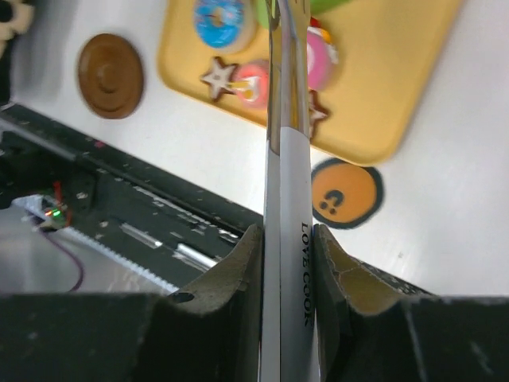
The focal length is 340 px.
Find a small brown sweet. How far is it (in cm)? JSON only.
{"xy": [110, 73], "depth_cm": 45.4}
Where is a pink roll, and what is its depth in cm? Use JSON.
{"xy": [320, 64], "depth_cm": 33.3}
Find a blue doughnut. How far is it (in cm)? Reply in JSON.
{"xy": [218, 36], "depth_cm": 36.7}
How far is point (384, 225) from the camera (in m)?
0.38
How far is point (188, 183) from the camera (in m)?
0.46
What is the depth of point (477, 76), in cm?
32.1
